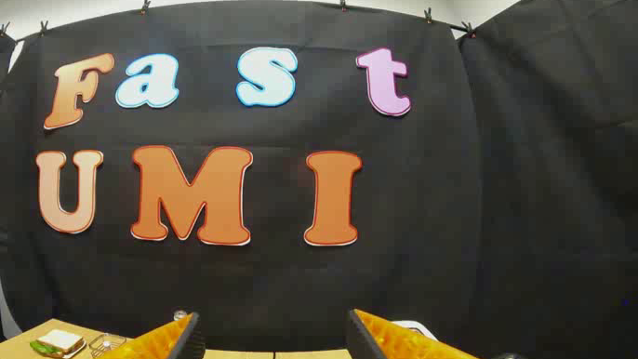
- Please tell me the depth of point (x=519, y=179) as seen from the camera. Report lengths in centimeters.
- ~83.9 centimeters
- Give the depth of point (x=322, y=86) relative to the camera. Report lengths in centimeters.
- ~89.3 centimeters
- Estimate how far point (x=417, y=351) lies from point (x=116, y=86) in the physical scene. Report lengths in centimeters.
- ~106.3 centimeters
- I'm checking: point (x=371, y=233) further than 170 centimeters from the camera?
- No
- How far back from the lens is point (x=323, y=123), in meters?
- ~0.875 meters
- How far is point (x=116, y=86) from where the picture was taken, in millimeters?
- ~770 millimeters
